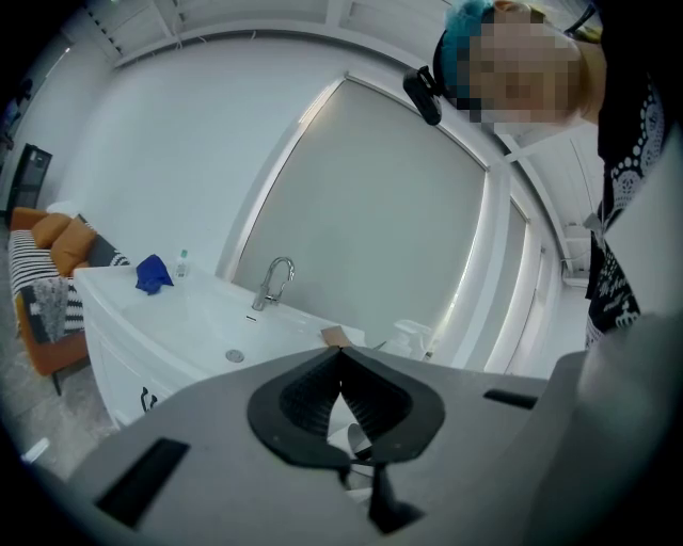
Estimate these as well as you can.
From the lens, the spot at pixel (x=329, y=146) is about 88 centimetres away.
Out of the spot at pixel (x=319, y=162) and the spot at pixel (x=218, y=322), closest to the camera is the spot at pixel (x=218, y=322).
The segment joining the spot at pixel (x=329, y=146) and the spot at pixel (x=219, y=298) has a length of 105 centimetres.
Comparing the spot at pixel (x=347, y=160) and the spot at pixel (x=219, y=298), the smaller distance from the camera belongs to the spot at pixel (x=219, y=298).
In camera coordinates, the spot at pixel (x=271, y=160) has a depth of 72 centimetres.
The camera is separated from the spot at pixel (x=428, y=146) by 101 centimetres.
The vector from the spot at pixel (x=218, y=322) to the spot at pixel (x=319, y=162) has a length of 98 centimetres.
